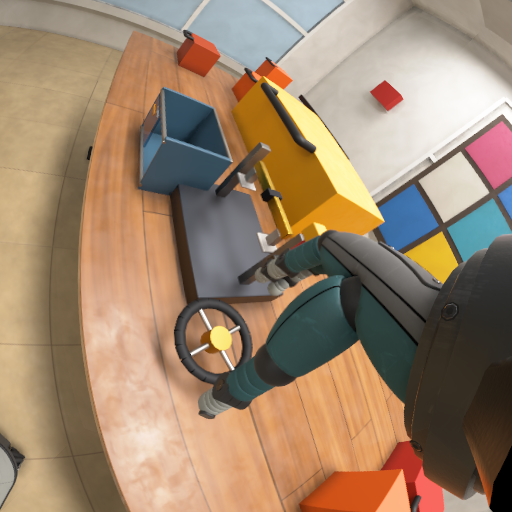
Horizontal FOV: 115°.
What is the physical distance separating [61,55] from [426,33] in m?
4.326

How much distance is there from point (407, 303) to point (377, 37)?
4406 millimetres

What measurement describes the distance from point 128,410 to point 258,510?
27.4cm

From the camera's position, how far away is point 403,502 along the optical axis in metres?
0.254

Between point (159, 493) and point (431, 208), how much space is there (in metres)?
2.710

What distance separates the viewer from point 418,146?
7.354ft

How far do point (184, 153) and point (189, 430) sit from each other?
1.430 ft

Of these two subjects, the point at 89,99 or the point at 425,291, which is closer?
the point at 425,291

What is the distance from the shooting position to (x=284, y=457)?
356 millimetres

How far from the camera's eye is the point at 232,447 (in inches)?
12.41

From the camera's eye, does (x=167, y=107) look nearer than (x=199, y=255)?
No

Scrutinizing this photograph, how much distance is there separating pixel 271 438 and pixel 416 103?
11.061 ft

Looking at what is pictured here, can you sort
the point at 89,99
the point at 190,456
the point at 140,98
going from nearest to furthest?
the point at 190,456
the point at 140,98
the point at 89,99

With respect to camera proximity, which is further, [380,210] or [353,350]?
[380,210]

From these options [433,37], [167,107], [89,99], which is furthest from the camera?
[433,37]

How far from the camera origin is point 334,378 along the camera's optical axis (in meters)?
0.548

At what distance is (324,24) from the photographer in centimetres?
233.3

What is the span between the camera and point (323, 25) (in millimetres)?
2347

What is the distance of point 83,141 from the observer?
1.255 meters

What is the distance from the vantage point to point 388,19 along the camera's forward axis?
87.21 inches

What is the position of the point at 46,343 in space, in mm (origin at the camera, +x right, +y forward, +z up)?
(-829, 726, -346)

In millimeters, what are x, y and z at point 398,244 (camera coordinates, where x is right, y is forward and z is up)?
(1429, 2280, 115)

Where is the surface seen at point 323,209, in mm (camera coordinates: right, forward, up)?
(168, 612, 116)
